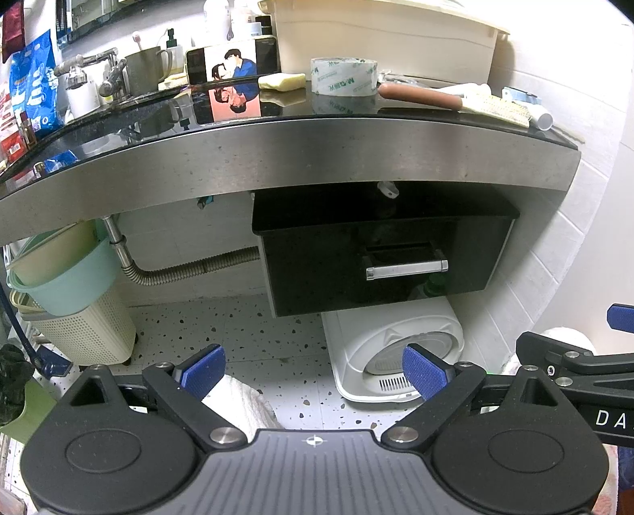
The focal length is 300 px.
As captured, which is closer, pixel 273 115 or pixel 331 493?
pixel 331 493

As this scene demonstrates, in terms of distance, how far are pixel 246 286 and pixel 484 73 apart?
0.99 metres

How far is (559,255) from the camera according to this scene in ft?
1.23

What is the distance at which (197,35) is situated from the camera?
20.68 inches

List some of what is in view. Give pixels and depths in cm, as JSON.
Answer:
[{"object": "silver bar handle", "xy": [407, 269], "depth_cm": 46.2}, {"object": "yellow soap bar", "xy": [282, 81], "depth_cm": 33.6}, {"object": "brown-handled brush", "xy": [453, 101], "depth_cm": 28.9}, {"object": "glossy black drawer", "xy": [381, 262], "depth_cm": 46.3}]

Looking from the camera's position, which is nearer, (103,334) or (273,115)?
(273,115)

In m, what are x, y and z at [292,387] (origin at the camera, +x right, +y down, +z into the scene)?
(-0.073, 0.383, 0.827)

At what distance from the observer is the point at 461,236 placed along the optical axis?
1.550ft

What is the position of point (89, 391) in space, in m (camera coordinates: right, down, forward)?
(-0.076, 0.043, 0.071)

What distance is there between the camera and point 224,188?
0.29m

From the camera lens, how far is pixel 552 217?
0.38 metres

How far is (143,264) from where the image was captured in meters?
0.94

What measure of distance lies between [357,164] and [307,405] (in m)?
0.71

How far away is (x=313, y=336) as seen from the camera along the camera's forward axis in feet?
3.17

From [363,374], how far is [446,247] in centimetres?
35.8

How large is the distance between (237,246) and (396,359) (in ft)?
1.99

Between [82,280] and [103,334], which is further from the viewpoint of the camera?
[103,334]

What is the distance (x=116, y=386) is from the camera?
0.07 m
